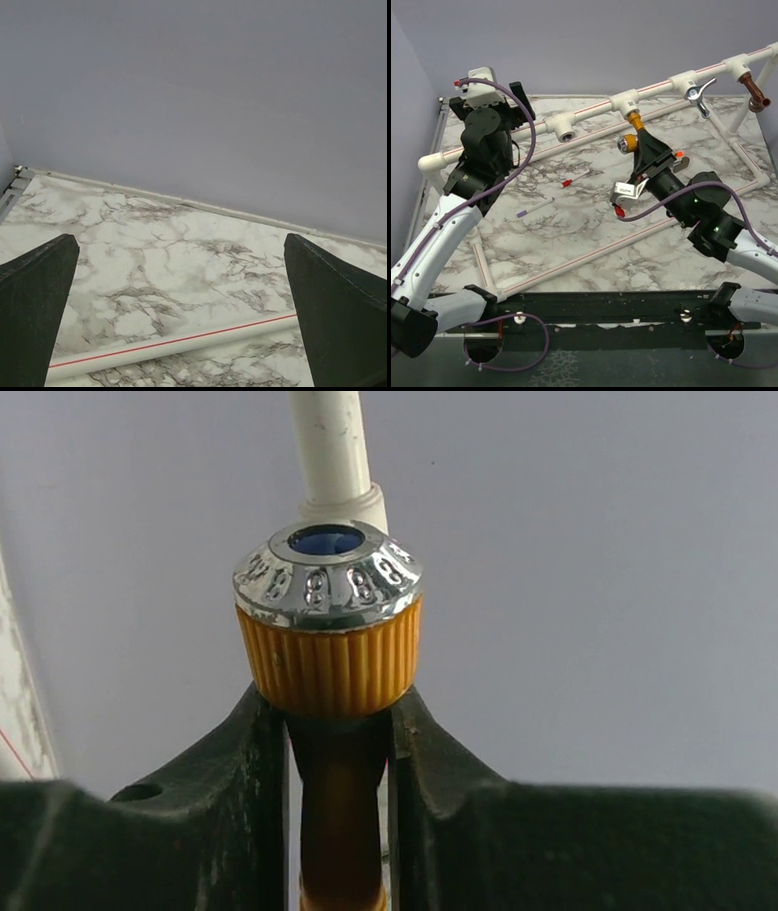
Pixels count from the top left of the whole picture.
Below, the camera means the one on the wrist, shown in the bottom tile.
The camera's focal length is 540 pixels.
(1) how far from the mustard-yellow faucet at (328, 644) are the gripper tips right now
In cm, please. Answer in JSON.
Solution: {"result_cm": 5.4}
